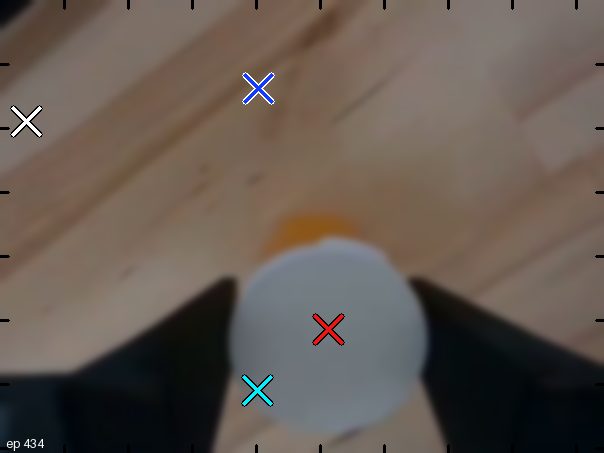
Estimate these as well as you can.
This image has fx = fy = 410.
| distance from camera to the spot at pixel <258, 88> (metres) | 0.14 |
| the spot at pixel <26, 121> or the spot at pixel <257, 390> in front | spot at pixel <257, 390> |
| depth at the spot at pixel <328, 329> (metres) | 0.09 |
